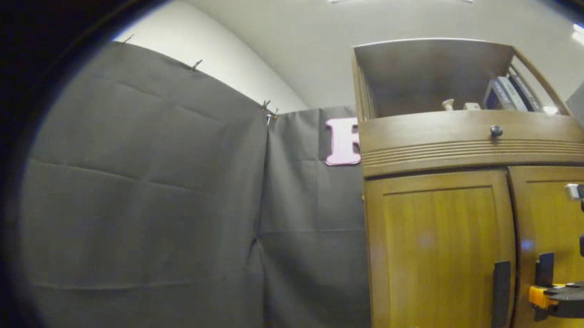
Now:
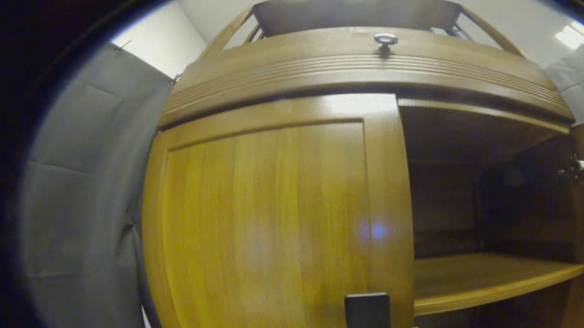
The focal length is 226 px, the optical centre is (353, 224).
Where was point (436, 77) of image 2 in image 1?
[525, 155]
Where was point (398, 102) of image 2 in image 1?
[507, 174]
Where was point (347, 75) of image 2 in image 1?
[481, 158]
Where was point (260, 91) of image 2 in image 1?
[433, 164]
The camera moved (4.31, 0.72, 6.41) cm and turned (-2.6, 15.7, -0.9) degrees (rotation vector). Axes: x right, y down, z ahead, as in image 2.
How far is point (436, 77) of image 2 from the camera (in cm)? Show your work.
Same point in image 1: (525, 155)
Lens distortion: too large to triangulate
Depth by eye ≈ 5.8 cm
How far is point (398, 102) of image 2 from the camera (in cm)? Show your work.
Same point in image 1: (507, 174)
Lens distortion: too large to triangulate
Depth by eye ≈ 6.1 cm
